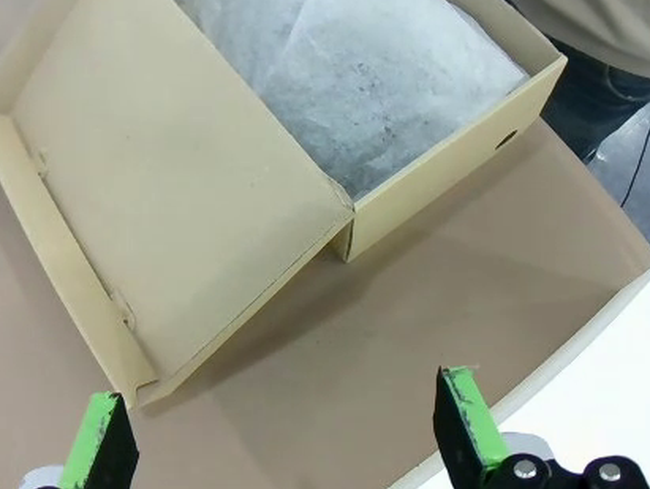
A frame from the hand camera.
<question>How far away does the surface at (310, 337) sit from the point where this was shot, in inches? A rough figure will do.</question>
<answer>about 18 inches</answer>
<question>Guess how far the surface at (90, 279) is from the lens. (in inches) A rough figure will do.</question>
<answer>about 18 inches</answer>
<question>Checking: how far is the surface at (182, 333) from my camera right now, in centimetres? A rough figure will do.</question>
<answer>about 43 centimetres</answer>
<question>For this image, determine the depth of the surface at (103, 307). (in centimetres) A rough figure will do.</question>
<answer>about 44 centimetres</answer>
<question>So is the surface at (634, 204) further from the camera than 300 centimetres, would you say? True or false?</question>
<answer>false</answer>
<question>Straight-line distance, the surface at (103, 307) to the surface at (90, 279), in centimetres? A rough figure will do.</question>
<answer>about 3 centimetres</answer>
